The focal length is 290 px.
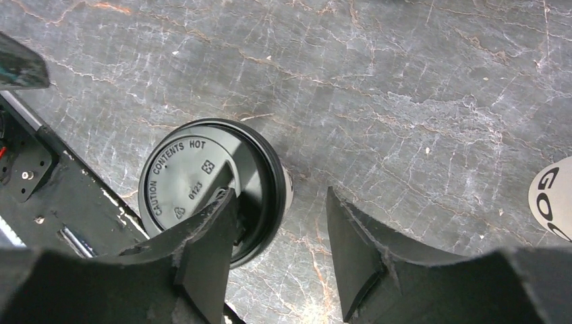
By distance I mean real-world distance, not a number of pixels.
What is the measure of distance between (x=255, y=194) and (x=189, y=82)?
20.2cm

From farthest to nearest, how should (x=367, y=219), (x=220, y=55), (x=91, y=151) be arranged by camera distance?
(x=91, y=151), (x=220, y=55), (x=367, y=219)

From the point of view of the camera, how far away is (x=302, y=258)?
10.42 inches

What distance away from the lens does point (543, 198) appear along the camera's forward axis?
0.20 metres

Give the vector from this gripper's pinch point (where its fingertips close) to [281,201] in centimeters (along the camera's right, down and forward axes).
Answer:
(0.0, 0.4, 0.9)

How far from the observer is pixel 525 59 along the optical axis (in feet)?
0.77

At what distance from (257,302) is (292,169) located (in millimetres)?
129

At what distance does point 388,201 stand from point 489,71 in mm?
136

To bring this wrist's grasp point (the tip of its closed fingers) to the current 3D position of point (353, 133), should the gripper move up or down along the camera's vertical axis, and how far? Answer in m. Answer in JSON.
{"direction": "up", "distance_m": 0.043}

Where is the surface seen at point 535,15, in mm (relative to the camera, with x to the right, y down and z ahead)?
(203, -119, 234)

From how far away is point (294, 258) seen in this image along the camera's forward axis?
0.27 metres

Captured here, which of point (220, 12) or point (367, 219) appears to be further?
point (220, 12)

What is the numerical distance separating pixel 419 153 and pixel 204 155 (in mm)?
182

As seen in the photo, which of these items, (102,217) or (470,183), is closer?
(470,183)

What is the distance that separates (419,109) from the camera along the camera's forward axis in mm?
250

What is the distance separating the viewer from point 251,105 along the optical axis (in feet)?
0.94

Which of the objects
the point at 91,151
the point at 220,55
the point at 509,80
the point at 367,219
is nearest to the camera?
the point at 367,219

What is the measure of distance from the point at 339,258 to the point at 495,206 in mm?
191

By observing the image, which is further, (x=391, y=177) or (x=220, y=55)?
(x=220, y=55)

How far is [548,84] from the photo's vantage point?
0.23 m

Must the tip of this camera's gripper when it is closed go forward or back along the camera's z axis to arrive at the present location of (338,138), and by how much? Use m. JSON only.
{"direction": "forward", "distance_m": 0.115}

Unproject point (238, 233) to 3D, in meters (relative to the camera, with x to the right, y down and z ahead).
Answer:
(-0.024, 0.036, 0.149)

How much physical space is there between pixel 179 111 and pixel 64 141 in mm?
156

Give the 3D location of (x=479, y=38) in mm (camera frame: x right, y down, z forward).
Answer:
(164, -104, 243)

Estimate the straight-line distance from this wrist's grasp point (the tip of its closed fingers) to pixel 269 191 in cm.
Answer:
0.9

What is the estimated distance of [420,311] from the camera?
5.3 cm

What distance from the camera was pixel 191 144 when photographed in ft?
0.54
